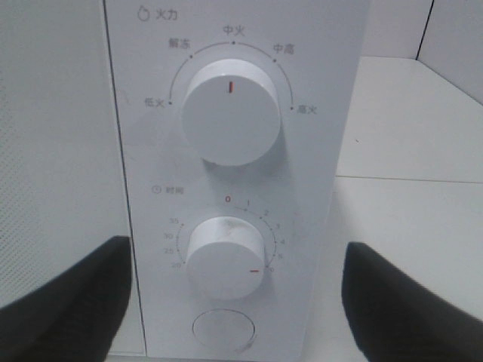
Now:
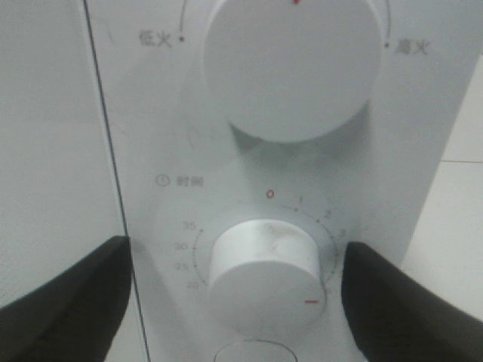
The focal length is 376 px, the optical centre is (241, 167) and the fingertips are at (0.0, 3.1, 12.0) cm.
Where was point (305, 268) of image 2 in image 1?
[248, 247]
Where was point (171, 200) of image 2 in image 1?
[162, 203]
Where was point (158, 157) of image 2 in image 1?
[154, 174]
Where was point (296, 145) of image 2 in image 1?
[242, 167]
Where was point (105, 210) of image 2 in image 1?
[117, 210]
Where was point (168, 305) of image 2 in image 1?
[158, 281]
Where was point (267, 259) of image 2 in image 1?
[224, 241]
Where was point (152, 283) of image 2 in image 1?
[147, 264]
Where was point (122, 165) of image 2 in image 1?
[130, 179]
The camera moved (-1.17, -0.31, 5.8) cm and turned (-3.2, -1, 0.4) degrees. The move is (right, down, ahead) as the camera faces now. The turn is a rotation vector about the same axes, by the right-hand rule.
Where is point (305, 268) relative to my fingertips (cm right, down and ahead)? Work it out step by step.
Match in image 1: (248, 247)
Lens distortion: small
Corrected for the turn = (248, 247) rotated by (3.2, 1, -0.4) degrees = (255, 225)
Shift in x = 255 − 305 = -50 px
Pixels from centre = 255 − 241 = 14 px
Depth = (focal length × move right − pixels from centre × move ahead) / shift = (376 × (-1.17) − 14 × 5.8) / (-50) = (-439.92 − 81.2) / (-50) = -521.12 / (-50) = 10.4 cm
Right of the camera = (x − centre x) × depth / focal length = (305 − 241) × 10.4 / 376 = 1.8 cm
Down from the camera = (y − centre y) × depth / focal length = (268 − 167) × 10.4 / 376 = 2.8 cm
From the fingertips = (right, down, depth) − fingertips = (1.8, 2.8, 10.4) − (0.0, 3.1, 12.0) = (1.8, -0.3, -1.6) cm
Would closing now pinch that exact spot? yes
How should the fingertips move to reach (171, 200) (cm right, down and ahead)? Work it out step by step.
Match in image 1: (162, 203)
Lens distortion: small
Corrected for the turn = (162, 203) rotated by (3.2, 1, -0.4) degrees = (169, 182)
Shift in y = 182 − 200 = -18 px
Pixels from centre = 182 − 167 = 15 px
Depth = (focal length × move down − pixels from centre × move ahead) / shift = (376 × (-0.31) − 15 × 5.8) / (-18) = (-116.56 − 87) / (-18) = -203.56 / (-18) = 11.3 cm
Right of the camera = (x − centre x) × depth / focal length = (171 − 241) × 11.3 / 376 = -2.1 cm
Down from the camera = (y − centre y) × depth / focal length = (200 − 167) × 11.3 / 376 = 1.0 cm
From the fingertips = (right, down, depth) − fingertips = (-2.1, 1.0, 11.3) − (0.0, 3.1, 12.0) = (-2.1, -2.1, -0.7) cm
Would closing now pinch that exact spot? no
